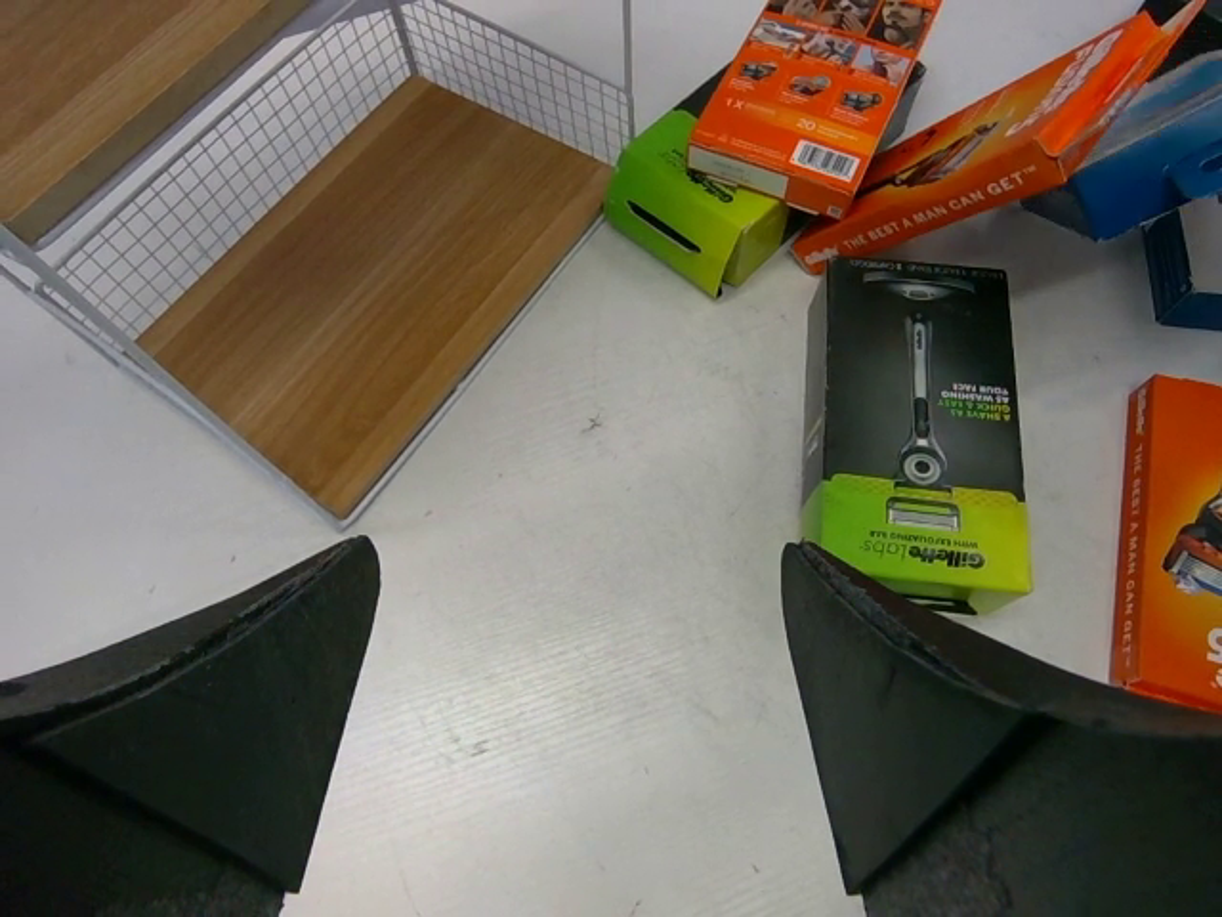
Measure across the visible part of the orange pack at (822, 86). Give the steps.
Physical span ≈ 9.8 cm
Endpoints: (741, 51), (891, 117)
Span in the image = √((891 − 741)² + (117 − 51)²) = 164 px
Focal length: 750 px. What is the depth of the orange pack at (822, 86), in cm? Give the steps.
Depth = focal length × physical span ÷ span in the image = 750 × 9.8 ÷ 164 = 44.8 cm
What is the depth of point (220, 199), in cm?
50.8
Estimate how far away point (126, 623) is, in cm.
40.6
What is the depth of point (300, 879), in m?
0.115
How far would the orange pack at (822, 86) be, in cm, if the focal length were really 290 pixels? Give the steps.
Depth = focal length × physical span ÷ span in the image = 290 × 9.8 ÷ 164 = 17.3 cm
